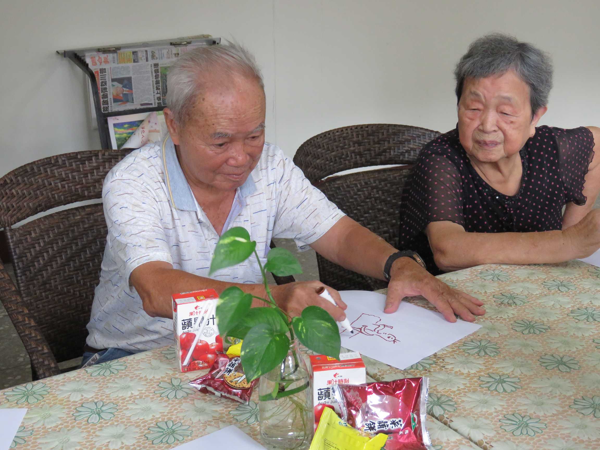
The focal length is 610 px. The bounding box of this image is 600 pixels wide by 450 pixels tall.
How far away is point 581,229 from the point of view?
4.91ft

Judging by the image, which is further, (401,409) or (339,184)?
(339,184)

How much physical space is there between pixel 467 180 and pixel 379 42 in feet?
8.27

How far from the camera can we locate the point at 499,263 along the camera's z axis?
1554 millimetres

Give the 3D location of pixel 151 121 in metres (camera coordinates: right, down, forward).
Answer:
(-0.77, -0.54, 3.16)

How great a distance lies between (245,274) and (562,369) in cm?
83

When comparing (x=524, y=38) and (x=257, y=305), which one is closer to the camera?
(x=257, y=305)

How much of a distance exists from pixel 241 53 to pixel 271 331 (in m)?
0.86

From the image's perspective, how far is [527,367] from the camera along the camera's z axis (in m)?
1.08

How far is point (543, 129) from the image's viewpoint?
1.96 meters

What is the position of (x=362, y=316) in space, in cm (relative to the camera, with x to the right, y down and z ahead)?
(13, 20, 129)

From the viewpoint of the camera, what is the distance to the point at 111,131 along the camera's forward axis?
10.2 ft

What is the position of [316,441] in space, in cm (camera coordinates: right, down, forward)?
(2, 29, 80)

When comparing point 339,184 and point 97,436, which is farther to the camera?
point 339,184

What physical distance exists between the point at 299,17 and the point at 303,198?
238cm

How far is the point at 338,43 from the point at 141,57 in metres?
1.37

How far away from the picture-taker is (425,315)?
51.0 inches

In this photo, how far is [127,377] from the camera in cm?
108

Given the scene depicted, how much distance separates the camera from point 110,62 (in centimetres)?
308

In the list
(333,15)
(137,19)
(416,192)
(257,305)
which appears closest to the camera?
(257,305)

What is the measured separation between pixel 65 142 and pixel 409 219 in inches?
87.9

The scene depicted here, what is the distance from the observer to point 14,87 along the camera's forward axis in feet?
10.3

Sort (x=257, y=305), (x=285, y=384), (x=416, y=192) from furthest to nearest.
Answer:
(x=416, y=192) → (x=257, y=305) → (x=285, y=384)
